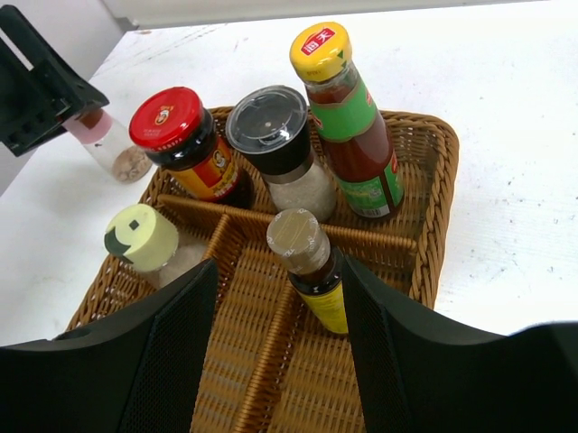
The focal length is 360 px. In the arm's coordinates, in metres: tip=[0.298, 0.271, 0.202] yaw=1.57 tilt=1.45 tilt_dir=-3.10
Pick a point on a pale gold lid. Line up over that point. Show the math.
Pale gold lid: at (295, 236)
Going straight down, the gripper lands at: (351, 354)
Offset right in the image ≈ 0.002 m
Offset up in the image ≈ 0.026 m
Image right, in the arm's axes = (cos(yaw), sin(yaw)) = (cos(1.57), sin(1.57)) = (0.001, 1.000)
Image up, in the arm's axes = (-sin(yaw), cos(yaw)) = (-1.000, 0.001)
Move = offset right * image right + offset up * image up = 0.002 * (0.001, 1.000) + 0.026 * (-1.000, 0.001) = (-0.026, 0.002) m
Goal = tip + move = (0.298, 0.271) + (-0.026, 0.002) = (0.272, 0.273) m
Distance to move = sqrt((-0.026)^2 + 0.002^2) = 0.026 m
Lined up to begin with (within 0.02 m)? 0.026 >= 0.02, so no
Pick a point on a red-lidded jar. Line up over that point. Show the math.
Red-lidded jar: at (172, 126)
Going straight down, the gripper lands at: (351, 354)
Offset right in the image ≈ -0.102 m
Offset up in the image ≈ 0.150 m
Image right, in the arm's axes = (cos(yaw), sin(yaw)) = (cos(1.57), sin(1.57)) = (0.001, 1.000)
Image up, in the arm's axes = (-sin(yaw), cos(yaw)) = (-1.000, 0.001)
Move = offset right * image right + offset up * image up = -0.102 * (0.001, 1.000) + 0.150 * (-1.000, 0.001) = (-0.150, -0.102) m
Goal = tip + move = (0.298, 0.271) + (-0.150, -0.102) = (0.148, 0.169) m
Distance to move = sqrt((-0.150)^2 + (-0.102)^2) = 0.181 m
Lined up to begin with (within 0.02 m)? 0.181 >= 0.02, so no
